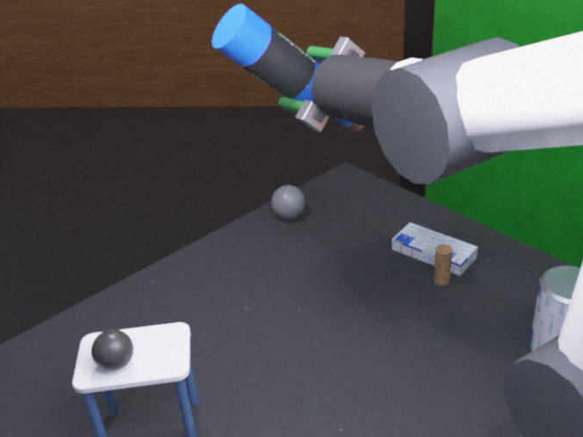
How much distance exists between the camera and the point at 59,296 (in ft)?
7.955

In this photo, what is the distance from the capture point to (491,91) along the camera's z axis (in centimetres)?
55.9

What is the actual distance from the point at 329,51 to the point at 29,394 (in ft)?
1.847

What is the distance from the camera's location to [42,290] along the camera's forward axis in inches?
96.78

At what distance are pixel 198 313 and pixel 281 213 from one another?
241 mm

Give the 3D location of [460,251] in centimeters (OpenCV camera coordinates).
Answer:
(25.2, 5.0, 104.8)

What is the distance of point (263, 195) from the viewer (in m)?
2.878

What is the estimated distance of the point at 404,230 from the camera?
110.3 centimetres

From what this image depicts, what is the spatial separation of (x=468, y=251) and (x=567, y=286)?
0.738ft

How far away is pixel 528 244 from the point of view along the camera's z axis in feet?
4.702

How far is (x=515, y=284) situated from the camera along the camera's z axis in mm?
1010

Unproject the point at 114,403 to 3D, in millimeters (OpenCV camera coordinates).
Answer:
(-209, 220, 853)

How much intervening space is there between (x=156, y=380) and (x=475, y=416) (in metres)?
0.369

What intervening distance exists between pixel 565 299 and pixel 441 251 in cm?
21.5

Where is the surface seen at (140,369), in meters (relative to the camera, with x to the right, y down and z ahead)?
(-0.158, 0.159, 0.751)

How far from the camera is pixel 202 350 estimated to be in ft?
3.093

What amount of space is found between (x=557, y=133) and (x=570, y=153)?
81.0 cm

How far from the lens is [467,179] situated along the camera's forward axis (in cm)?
148.7
